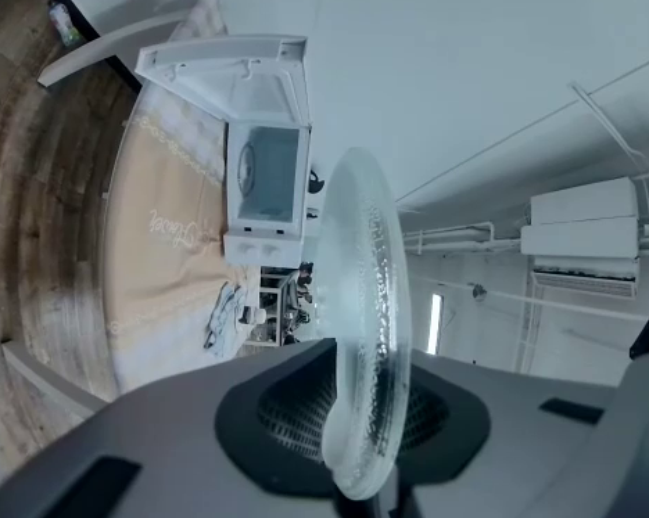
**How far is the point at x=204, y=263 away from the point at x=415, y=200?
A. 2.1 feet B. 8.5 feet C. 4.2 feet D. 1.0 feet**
B

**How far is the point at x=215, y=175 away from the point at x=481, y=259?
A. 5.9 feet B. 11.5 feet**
B

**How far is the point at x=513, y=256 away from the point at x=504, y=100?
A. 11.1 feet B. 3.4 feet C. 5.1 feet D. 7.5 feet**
D

